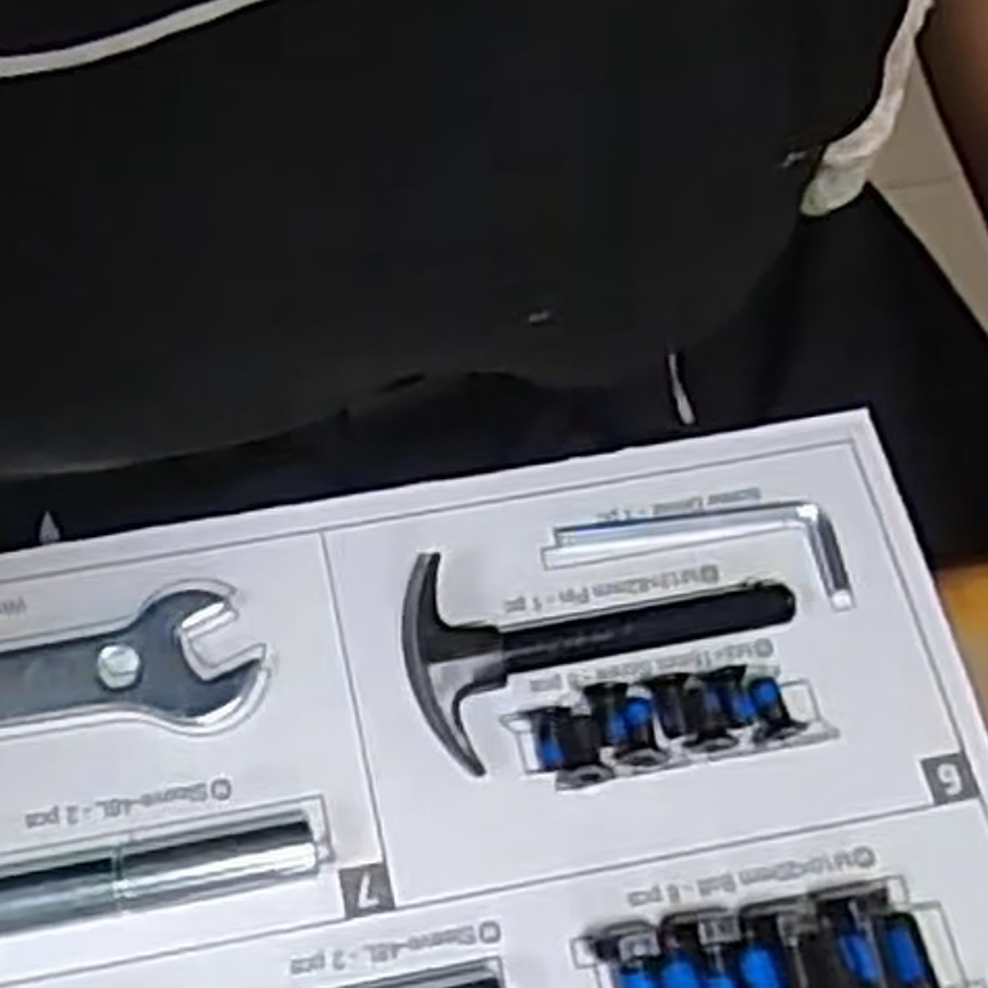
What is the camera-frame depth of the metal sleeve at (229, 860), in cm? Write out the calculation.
Edges: (114, 880), (317, 842)
Actual size across the line of sight ≈ 5.1 cm
Size in pixels = sqrt((317 - 114)^2 + (880 - 842)^2) = 207 px
Focal length ≈ 1350 px
Depth = focal length * actual size / size in pixels = 1350 * 5.1 / 207 = 33.3 cm
